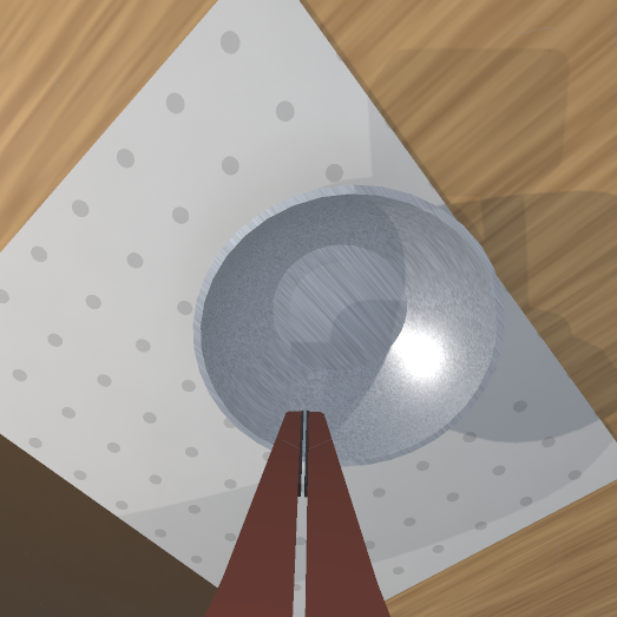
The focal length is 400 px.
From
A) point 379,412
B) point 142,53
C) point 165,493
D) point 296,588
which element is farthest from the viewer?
point 296,588

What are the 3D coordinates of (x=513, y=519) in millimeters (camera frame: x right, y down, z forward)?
(127, 131, 251)

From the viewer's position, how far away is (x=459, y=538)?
0.256 m

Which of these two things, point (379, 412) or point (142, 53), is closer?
point (142, 53)

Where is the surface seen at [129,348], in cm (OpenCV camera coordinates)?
(-9.3, 2.1, 20.5)

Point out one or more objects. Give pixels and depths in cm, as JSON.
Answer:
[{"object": "bowl", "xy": [350, 321], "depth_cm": 19.6}]

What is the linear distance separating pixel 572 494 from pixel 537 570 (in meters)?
0.069

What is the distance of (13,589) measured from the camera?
139.3cm

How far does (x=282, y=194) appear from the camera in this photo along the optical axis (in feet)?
0.584

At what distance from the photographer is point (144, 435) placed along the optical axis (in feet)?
0.739

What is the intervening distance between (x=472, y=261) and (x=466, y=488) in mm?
158

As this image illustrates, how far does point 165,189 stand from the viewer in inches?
6.95

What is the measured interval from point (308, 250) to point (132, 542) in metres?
1.504

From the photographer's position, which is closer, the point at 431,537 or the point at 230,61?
the point at 230,61

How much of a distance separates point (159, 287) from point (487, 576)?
11.15 inches

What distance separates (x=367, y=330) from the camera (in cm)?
19.8

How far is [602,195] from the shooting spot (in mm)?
181

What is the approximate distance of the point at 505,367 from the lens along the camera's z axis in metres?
0.211
